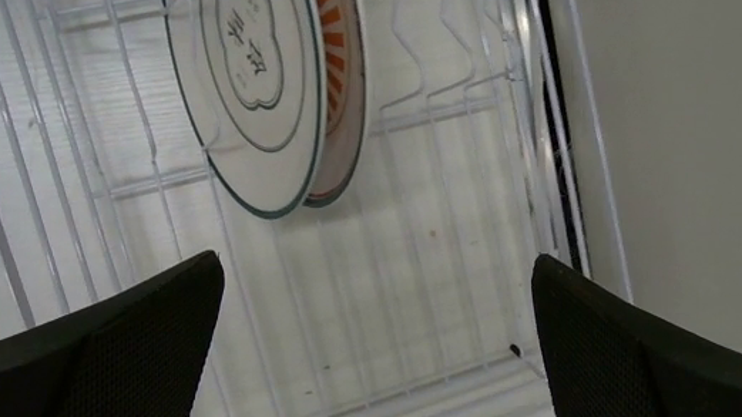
How far away along the pointing direction is the cream plate at (244, 27) from the gripper fingertips? No need to be exact.
Along where the gripper points, the separation between its tips and the cream plate at (244, 27) is 170 millimeters.
How far away along the pointing direction is the dish rack at (376, 323) from the gripper fingertips? No need to be exact.
Along where the gripper points, the separation between its tips and the dish rack at (376, 323) is 108 millimeters.
Lateral offset direction of the dish rack at (376, 323) relative to the TCP: left or right?
To center on the dish rack at (376, 323), the arm must translate left.
Could you tell me how far to the left or right the cream plate at (244, 27) is from the fingers? No need to be exact.
The horizontal offset in the image from the tool tip to the cream plate at (244, 27) is 76 millimeters left.
